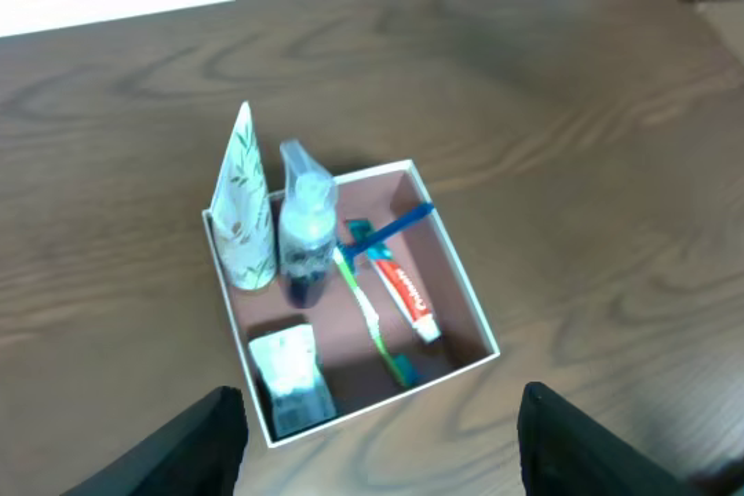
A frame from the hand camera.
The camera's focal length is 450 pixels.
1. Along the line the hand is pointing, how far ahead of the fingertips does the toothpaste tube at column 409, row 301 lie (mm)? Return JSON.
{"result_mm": 293}
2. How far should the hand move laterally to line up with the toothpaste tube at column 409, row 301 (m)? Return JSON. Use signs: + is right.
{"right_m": 0.037}
